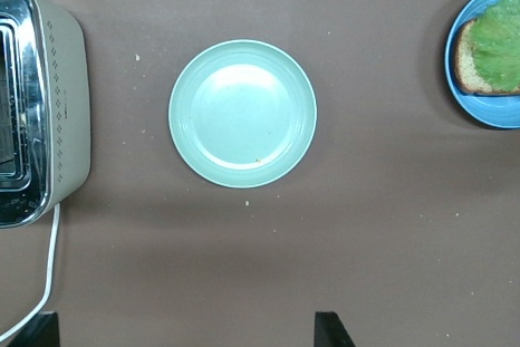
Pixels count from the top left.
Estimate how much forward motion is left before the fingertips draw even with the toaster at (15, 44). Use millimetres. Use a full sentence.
Along the gripper's pointing direction, the toaster at (15, 44) lies ahead of the fingertips by 252 mm.

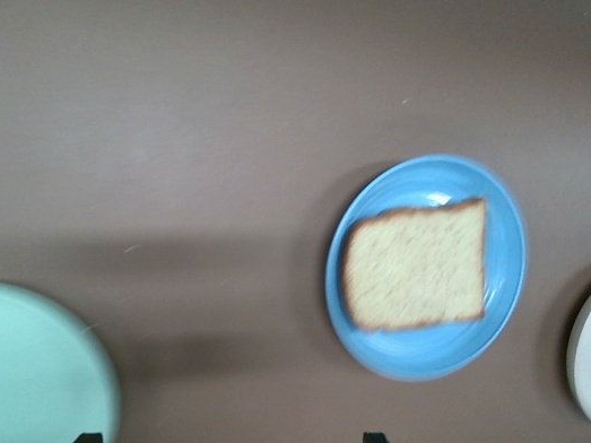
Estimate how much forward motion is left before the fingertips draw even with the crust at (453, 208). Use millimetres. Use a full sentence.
Along the gripper's pointing direction, the crust at (453, 208) lies ahead of the fingertips by 231 mm.

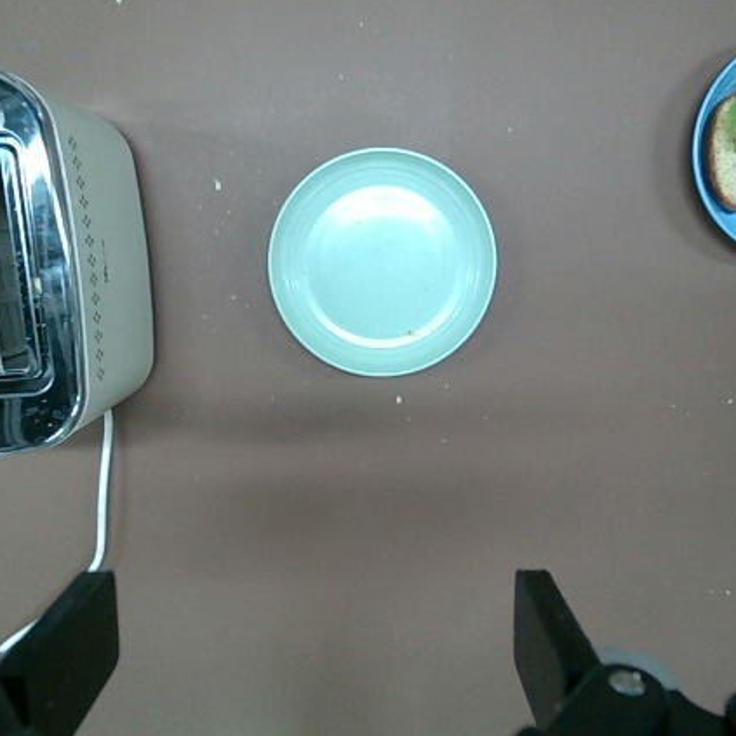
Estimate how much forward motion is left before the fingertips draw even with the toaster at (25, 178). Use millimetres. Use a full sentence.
Along the gripper's pointing direction, the toaster at (25, 178) lies ahead of the fingertips by 266 mm.

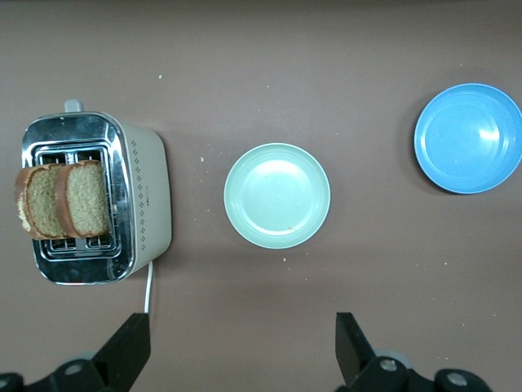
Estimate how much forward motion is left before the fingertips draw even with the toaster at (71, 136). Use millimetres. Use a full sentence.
Along the gripper's pointing direction, the toaster at (71, 136) lies ahead of the fingertips by 285 mm.

